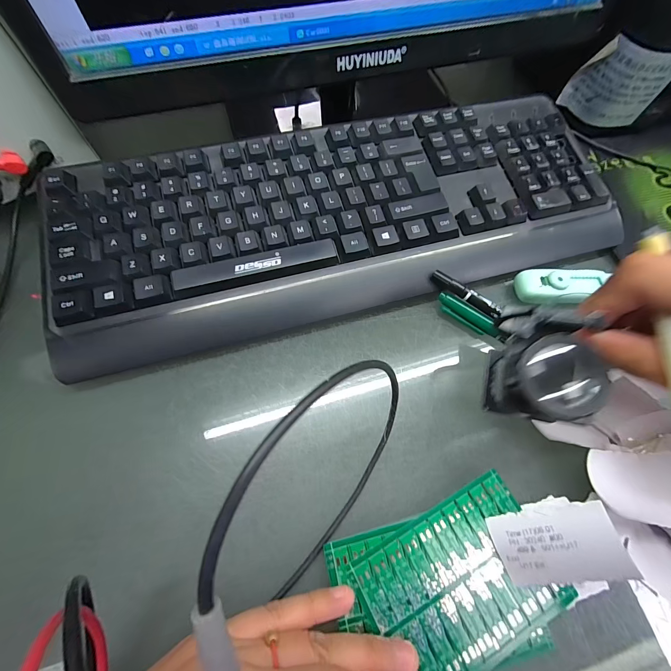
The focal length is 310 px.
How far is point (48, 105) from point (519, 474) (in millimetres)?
413

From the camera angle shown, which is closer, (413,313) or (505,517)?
(505,517)

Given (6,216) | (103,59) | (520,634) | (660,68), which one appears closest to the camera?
(520,634)

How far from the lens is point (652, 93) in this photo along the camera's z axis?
0.943 feet

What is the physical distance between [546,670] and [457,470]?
0.328 ft

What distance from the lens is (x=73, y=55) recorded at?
0.629 ft

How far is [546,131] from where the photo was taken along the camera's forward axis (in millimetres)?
269

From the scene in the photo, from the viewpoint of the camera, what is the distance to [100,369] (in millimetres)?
200

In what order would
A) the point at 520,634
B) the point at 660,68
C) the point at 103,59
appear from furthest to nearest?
the point at 660,68 → the point at 103,59 → the point at 520,634

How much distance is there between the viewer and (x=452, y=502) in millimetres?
176

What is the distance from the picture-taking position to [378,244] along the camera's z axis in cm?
22.3

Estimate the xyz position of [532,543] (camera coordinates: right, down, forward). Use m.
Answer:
(0.101, 0.107, 0.157)

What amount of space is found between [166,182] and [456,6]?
0.255 meters

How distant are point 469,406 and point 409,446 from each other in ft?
0.168

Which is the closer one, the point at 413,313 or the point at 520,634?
the point at 520,634

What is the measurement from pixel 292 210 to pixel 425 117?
148 millimetres

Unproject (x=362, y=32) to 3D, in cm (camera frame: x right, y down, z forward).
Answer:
(2.0, -22.7, 22.9)

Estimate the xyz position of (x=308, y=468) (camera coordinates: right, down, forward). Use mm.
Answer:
(-17, 82, 189)

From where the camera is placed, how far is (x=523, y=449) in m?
0.203

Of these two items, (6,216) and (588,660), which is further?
(6,216)

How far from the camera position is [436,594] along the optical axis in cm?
16.0

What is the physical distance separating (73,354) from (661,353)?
31.9cm

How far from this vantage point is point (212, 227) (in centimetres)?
21.5
